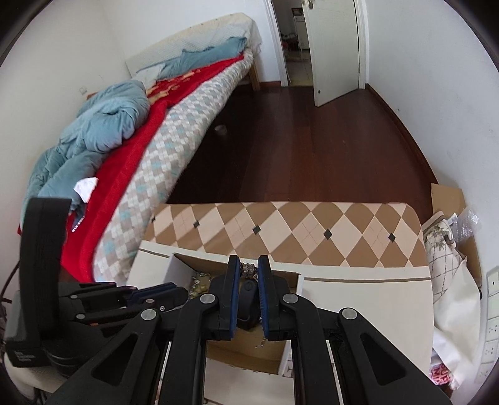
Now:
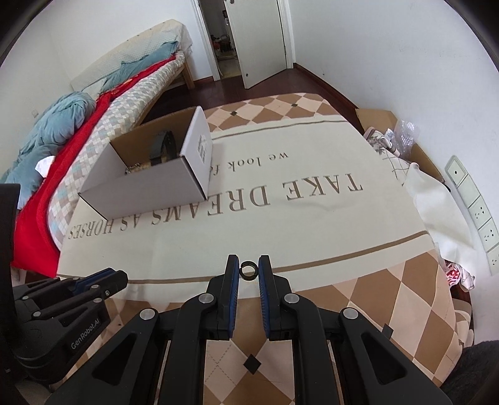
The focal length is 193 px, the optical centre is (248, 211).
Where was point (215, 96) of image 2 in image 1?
[282, 108]
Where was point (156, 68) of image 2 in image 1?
[222, 68]
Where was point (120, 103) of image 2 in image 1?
[178, 118]
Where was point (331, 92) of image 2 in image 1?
[404, 134]
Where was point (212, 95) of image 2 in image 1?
[279, 106]
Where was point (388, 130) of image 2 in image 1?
[454, 214]
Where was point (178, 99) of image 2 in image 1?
[241, 101]
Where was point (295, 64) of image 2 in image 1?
[367, 86]
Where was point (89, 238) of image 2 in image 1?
hidden
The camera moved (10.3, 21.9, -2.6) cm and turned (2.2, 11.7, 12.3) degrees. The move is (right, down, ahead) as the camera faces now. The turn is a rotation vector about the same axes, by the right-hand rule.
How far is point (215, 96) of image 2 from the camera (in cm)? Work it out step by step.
Match in image 1: (282, 108)
Lens distortion: too large to triangulate
Depth by eye ≈ 152.9 cm
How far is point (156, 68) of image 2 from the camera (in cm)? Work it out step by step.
Match in image 1: (222, 68)
Lens distortion: too large to triangulate
Depth by eye ≈ 97.9 cm
